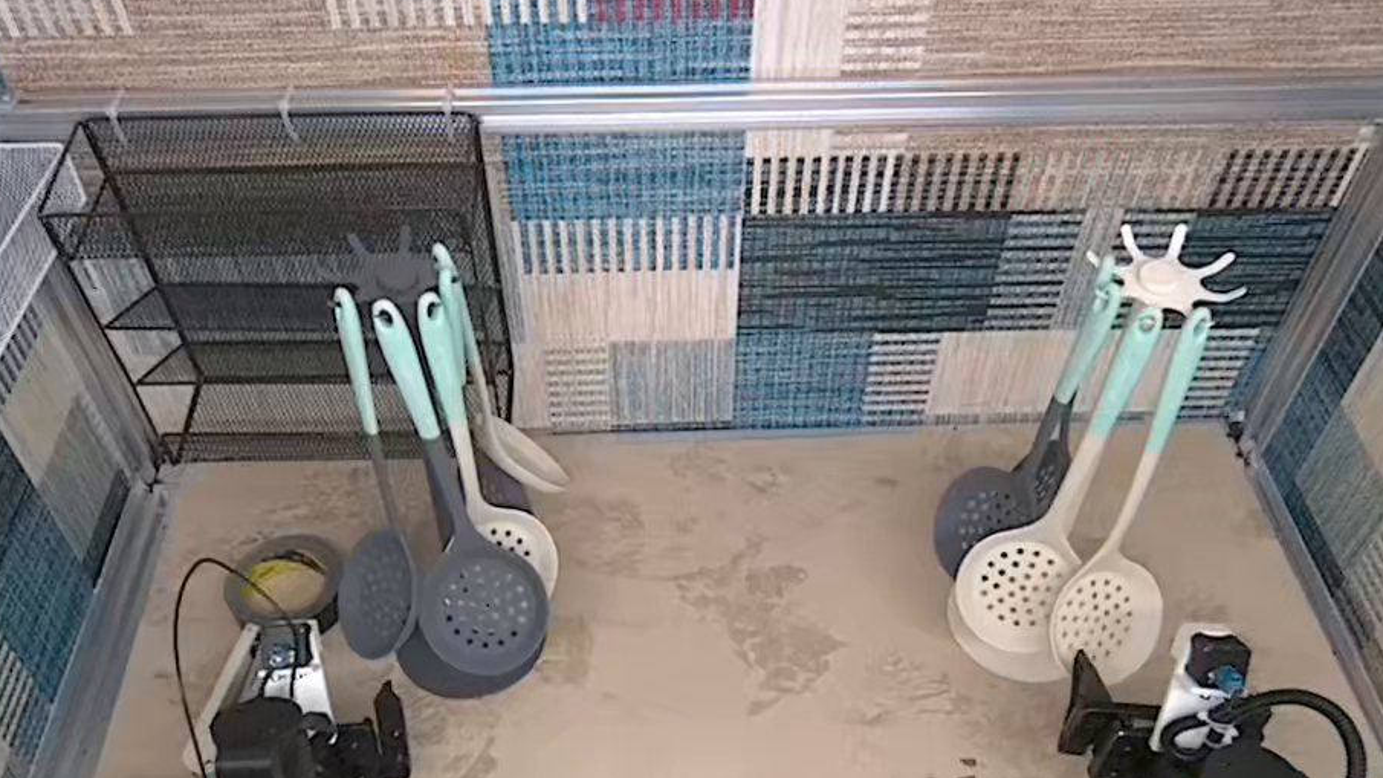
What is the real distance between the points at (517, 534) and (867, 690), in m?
0.34
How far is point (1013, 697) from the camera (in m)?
1.03
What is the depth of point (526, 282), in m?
1.12
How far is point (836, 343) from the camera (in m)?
1.19
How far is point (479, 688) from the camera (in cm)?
104.3
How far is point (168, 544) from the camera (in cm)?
116.2
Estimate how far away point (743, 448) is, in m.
1.24
